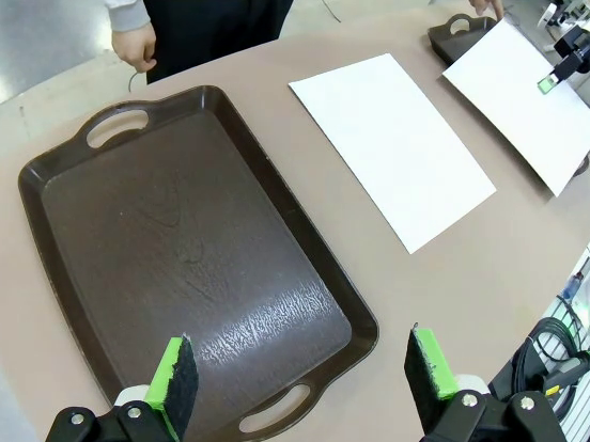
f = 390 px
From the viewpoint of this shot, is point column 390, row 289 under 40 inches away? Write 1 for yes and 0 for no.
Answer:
1
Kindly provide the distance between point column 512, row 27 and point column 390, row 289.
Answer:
Approx. 22.9 inches.
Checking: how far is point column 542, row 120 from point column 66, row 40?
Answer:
Approx. 76.6 inches.
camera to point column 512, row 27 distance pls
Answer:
Approx. 24.0 inches.
